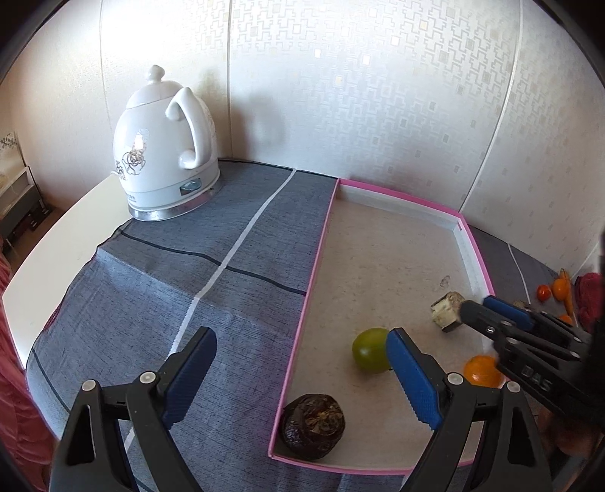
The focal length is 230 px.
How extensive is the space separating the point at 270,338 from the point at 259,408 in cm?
5.4

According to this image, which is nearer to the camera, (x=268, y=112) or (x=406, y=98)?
(x=406, y=98)

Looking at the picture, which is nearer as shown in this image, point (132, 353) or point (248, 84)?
point (132, 353)

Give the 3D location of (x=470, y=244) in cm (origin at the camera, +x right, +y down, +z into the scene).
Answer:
(21.5, -2.4, 23.4)

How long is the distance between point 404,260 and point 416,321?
0.076 m

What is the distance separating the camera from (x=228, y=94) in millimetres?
280

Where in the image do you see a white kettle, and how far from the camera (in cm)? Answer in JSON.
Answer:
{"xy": [166, 151], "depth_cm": 20.6}

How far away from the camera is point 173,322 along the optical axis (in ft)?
0.552

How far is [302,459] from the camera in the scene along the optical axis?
0.335 ft

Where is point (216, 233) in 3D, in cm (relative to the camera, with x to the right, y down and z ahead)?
(-9.1, -3.3, 24.0)

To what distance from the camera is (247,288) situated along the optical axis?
0.195 metres

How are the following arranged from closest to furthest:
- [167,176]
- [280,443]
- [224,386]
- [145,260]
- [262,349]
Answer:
1. [280,443]
2. [224,386]
3. [262,349]
4. [145,260]
5. [167,176]

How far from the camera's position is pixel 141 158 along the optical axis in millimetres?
199

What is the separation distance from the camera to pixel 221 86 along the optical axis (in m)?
0.269

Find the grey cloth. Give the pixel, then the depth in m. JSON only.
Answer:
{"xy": [208, 271], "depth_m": 0.204}

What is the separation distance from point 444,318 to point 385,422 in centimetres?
10.4

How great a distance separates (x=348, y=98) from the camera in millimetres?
246

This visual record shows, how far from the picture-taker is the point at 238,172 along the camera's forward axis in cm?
33.8

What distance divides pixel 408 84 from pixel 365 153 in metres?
0.123
